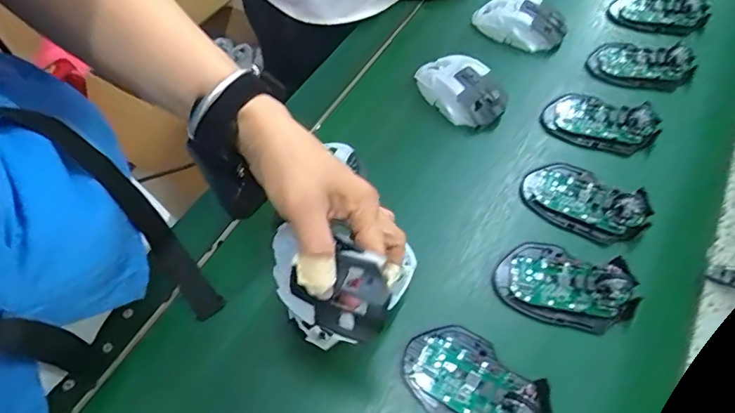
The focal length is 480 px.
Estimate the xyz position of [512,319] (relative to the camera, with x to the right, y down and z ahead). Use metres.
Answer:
(0.126, 0.098, 0.420)

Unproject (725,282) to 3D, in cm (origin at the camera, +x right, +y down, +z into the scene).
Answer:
(31.0, 6.5, 41.9)

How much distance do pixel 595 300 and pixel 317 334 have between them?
0.777 ft

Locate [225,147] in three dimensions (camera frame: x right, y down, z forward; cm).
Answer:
(-9.2, -3.9, 31.4)

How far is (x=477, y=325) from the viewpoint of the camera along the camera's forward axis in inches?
16.68

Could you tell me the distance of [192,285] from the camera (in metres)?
0.432

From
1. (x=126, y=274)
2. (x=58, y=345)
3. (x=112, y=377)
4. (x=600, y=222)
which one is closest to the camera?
(x=58, y=345)

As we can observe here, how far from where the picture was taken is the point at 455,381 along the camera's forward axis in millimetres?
381

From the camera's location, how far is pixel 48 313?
310mm

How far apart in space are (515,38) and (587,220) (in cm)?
26.6

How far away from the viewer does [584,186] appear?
47.6 centimetres

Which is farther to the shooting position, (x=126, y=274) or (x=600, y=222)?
(x=600, y=222)

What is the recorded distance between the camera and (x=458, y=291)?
0.433 meters

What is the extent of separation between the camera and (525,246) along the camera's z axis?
447 millimetres

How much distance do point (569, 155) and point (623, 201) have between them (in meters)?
0.080

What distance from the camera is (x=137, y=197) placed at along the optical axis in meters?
0.379

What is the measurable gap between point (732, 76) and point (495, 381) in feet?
1.564

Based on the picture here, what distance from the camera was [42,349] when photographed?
12.25 inches

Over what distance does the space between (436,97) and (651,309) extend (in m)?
0.296

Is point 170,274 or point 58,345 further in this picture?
point 170,274

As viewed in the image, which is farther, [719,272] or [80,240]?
[719,272]

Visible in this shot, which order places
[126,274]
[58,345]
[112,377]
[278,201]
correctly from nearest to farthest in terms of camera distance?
[278,201]
[58,345]
[126,274]
[112,377]

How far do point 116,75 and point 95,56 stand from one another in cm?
1.6
